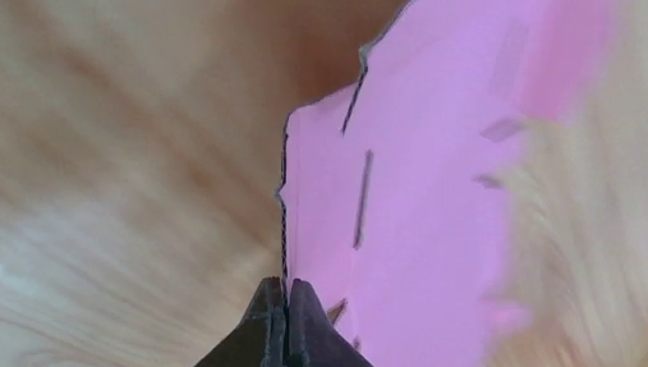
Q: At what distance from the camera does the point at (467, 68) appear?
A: about 25.2 centimeters
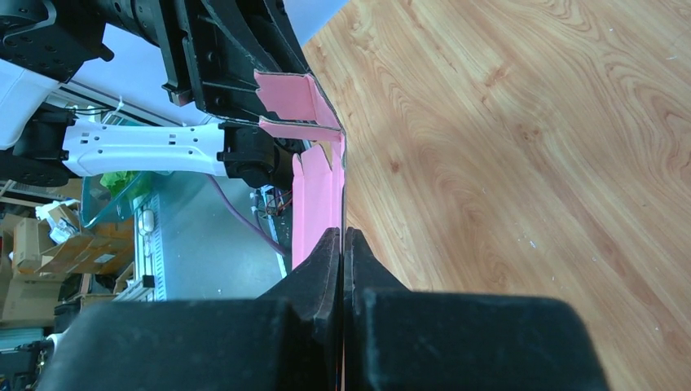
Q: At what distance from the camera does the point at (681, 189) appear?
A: about 30.6 centimeters
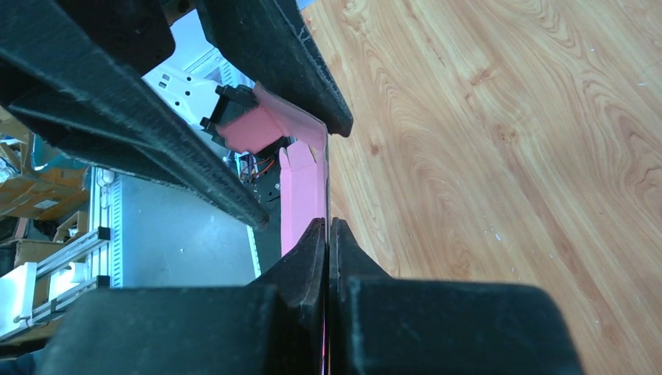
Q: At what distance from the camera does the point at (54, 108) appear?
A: about 9.8 centimeters
